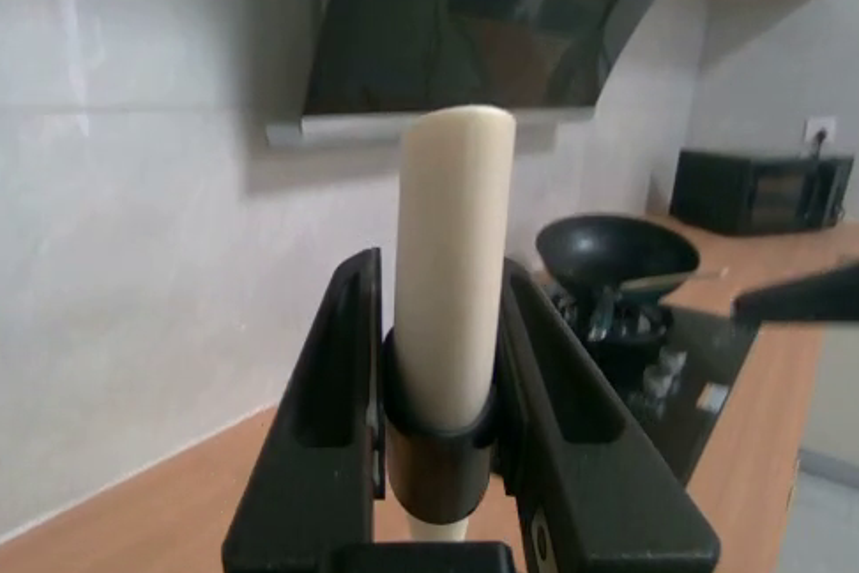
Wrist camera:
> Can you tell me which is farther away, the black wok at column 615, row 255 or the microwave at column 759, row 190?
The microwave
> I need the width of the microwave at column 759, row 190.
20.3 centimetres
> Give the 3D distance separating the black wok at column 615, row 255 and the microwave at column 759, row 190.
72.3 centimetres
